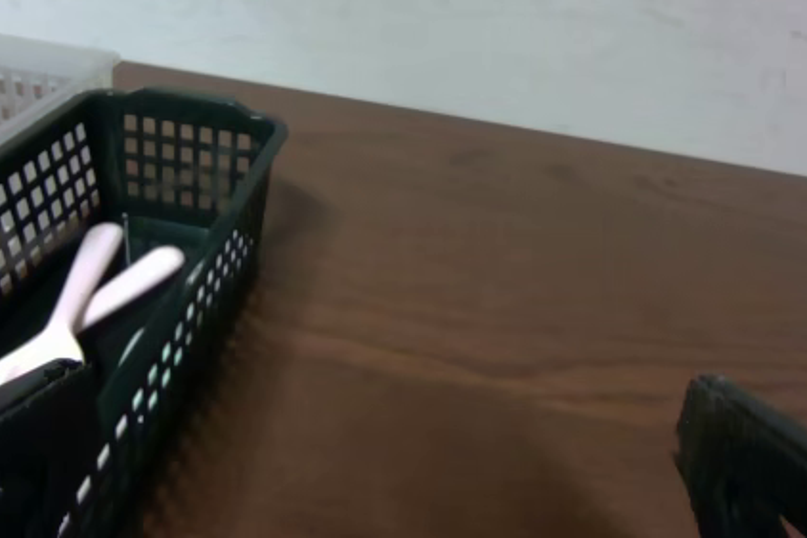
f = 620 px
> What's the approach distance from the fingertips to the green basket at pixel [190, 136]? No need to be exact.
31 centimetres
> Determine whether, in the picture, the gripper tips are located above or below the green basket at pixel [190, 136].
below
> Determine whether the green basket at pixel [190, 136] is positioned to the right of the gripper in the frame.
no
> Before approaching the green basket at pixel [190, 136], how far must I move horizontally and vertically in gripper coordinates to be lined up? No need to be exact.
13 centimetres to the left / 6 centimetres down
